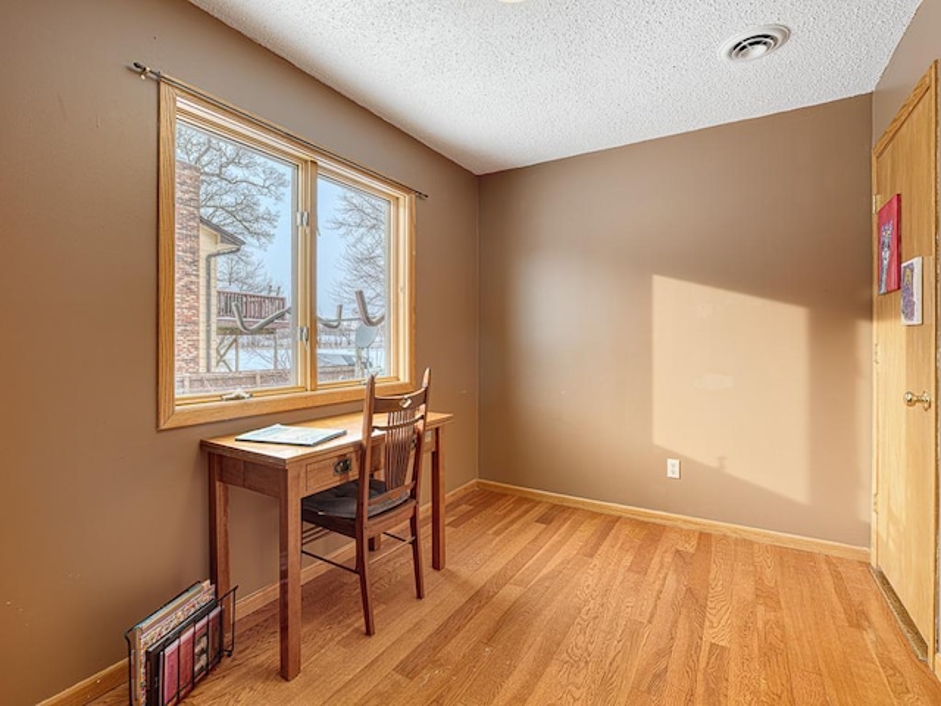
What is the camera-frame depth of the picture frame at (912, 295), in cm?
193.6
